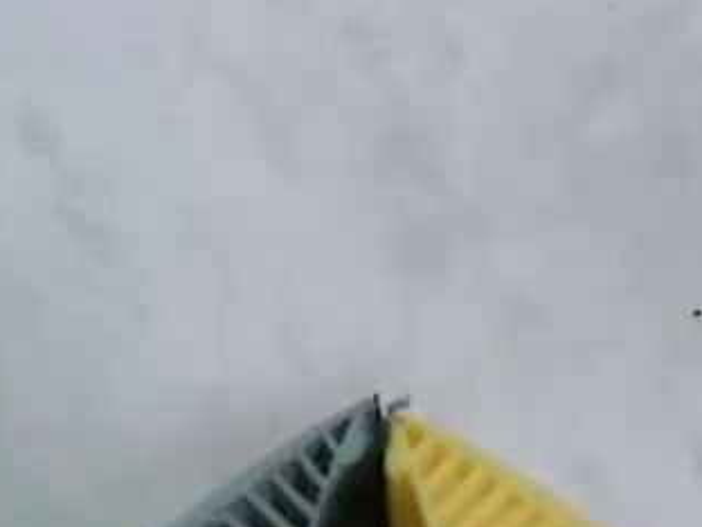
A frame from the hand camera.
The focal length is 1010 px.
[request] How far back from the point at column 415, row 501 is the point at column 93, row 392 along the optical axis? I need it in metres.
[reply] 0.059
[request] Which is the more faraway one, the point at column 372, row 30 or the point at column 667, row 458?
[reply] point at column 372, row 30
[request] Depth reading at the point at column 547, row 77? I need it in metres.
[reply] 0.163
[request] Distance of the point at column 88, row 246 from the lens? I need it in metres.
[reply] 0.180
